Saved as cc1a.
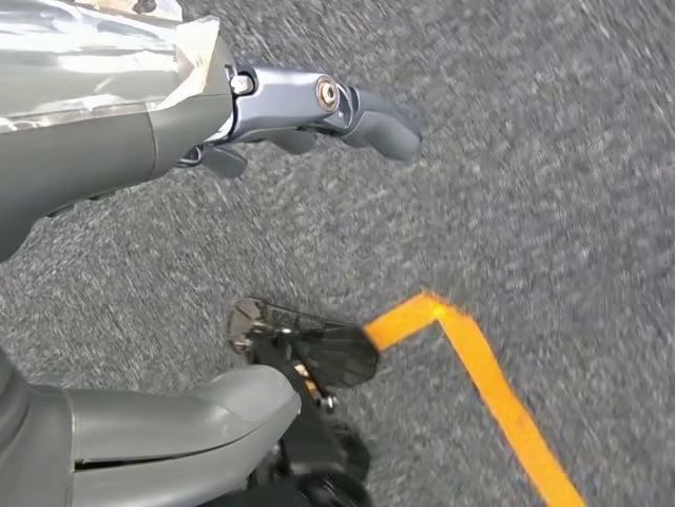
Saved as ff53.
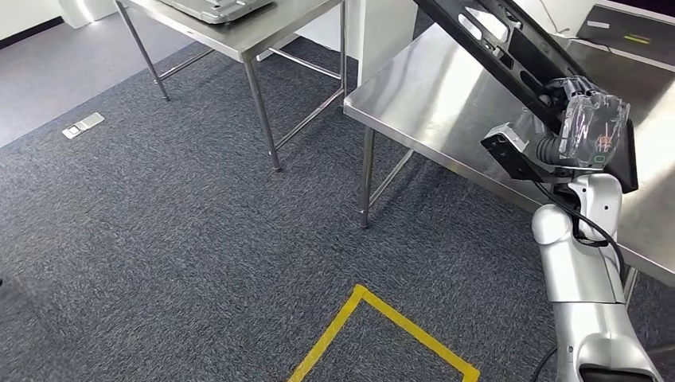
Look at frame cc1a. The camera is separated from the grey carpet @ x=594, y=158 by 35.4 cm.
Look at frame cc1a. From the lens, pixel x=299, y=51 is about 38.3 cm away.
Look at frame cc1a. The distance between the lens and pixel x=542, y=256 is 37.1 cm.
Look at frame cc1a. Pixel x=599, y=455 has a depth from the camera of 39.0 cm.
